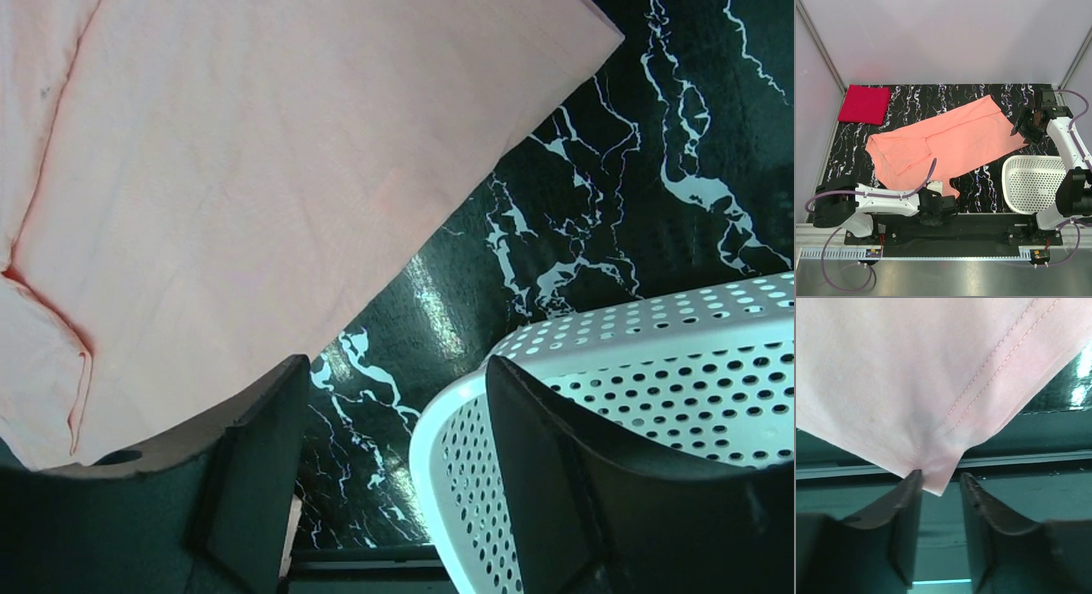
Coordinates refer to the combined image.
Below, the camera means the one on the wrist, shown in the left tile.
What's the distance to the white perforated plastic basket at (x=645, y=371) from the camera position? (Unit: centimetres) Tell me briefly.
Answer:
About 27.6 cm.
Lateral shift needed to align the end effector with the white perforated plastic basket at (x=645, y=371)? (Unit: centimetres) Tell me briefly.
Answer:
From here, 14.1 cm right.
